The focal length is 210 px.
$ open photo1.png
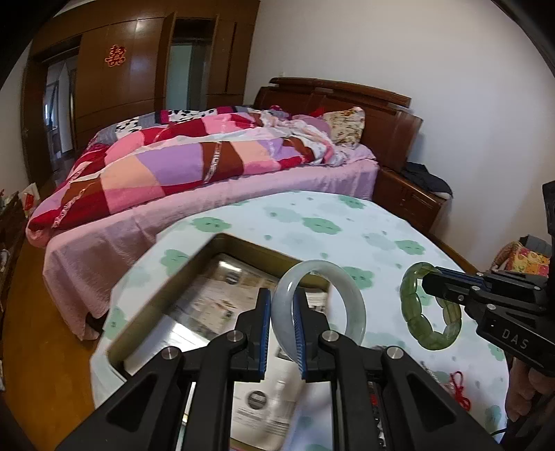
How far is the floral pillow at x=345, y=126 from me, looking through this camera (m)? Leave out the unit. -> 1.402
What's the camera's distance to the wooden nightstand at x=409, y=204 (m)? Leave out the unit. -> 1.244
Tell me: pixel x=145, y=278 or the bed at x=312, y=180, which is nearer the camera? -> pixel x=145, y=278
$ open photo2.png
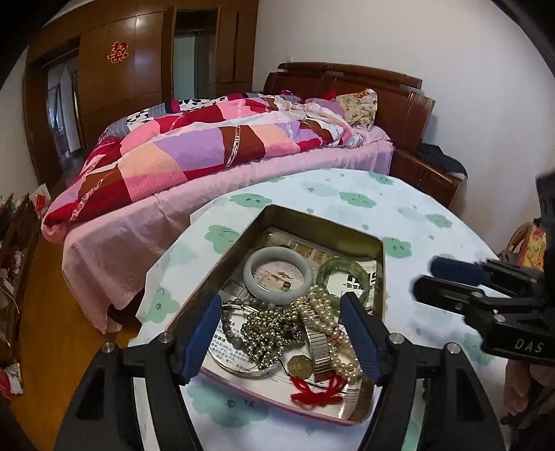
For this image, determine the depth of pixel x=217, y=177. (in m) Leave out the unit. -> 0.711
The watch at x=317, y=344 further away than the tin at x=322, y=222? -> No.
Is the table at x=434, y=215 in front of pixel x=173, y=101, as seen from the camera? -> Yes.
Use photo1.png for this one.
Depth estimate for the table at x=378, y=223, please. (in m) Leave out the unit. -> 0.405
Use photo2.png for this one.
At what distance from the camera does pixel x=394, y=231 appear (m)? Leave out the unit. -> 0.310
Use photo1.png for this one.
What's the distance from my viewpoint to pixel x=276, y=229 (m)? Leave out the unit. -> 0.348
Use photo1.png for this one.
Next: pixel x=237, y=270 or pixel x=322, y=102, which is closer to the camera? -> pixel x=237, y=270
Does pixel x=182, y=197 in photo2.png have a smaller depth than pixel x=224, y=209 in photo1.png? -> No.
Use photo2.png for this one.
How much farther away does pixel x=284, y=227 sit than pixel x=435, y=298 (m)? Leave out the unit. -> 0.169
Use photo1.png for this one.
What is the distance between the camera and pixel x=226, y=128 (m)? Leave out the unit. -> 1.004
